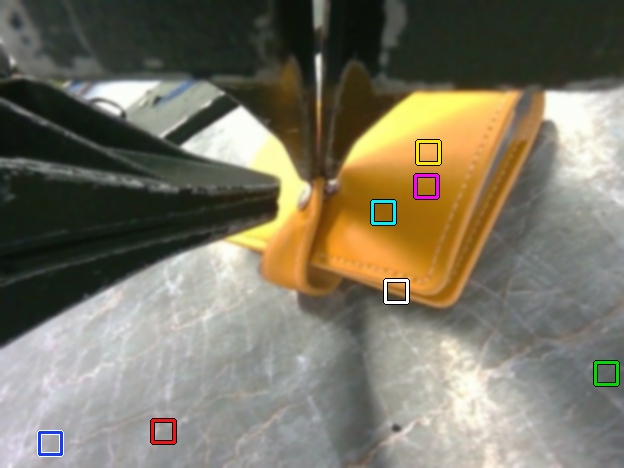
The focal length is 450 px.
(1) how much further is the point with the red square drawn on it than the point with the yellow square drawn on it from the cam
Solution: About 2.5 cm.
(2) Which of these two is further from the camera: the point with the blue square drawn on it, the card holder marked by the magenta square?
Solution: The point with the blue square drawn on it, it's more distant.
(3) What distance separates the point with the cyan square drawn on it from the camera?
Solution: Its depth is about 13.0 cm.
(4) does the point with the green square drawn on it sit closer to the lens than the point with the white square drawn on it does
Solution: yes
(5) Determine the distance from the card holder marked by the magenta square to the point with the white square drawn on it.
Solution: Approximately 3.1 cm.
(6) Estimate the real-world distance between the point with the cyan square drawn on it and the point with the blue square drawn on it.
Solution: About 17.6 cm apart.
